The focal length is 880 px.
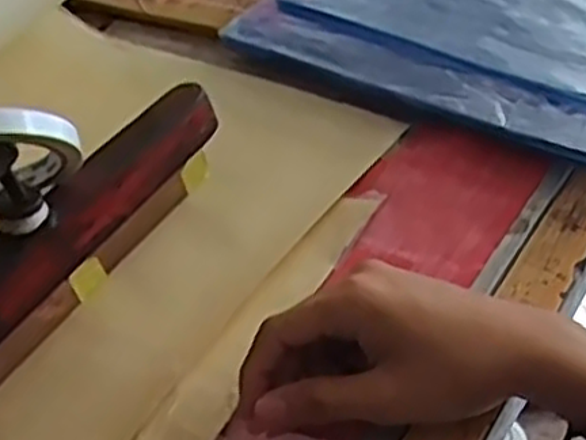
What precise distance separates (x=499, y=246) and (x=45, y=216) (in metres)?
0.230

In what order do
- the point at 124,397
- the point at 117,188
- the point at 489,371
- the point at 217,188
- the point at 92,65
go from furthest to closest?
the point at 92,65
the point at 217,188
the point at 117,188
the point at 124,397
the point at 489,371

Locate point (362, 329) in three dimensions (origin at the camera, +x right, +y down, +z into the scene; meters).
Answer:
(0.030, 0.047, 0.377)

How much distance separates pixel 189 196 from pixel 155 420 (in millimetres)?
161

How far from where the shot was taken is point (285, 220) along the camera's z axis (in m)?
0.512

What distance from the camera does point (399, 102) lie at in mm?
548

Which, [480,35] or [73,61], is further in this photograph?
[73,61]

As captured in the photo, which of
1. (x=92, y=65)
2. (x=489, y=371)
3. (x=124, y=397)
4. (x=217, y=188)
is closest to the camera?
(x=489, y=371)

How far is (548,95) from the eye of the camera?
0.501 m

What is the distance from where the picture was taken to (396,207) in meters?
0.495

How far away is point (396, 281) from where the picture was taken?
385 millimetres

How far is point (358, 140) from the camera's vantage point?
1.783 feet

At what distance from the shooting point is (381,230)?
488 millimetres

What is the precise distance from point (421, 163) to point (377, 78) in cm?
7.1

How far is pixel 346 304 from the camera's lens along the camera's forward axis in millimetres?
378

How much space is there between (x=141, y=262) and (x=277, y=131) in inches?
4.81

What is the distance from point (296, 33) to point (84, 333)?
9.99 inches

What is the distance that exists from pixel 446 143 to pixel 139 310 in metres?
0.202

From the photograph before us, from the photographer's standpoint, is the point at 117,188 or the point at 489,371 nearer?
the point at 489,371

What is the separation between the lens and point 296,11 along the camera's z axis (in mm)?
630

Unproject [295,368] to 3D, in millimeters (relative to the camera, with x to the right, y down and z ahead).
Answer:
(1, 69, 413)

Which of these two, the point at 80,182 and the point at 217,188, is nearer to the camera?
the point at 80,182

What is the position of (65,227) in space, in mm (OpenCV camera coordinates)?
(-115, 4, 475)
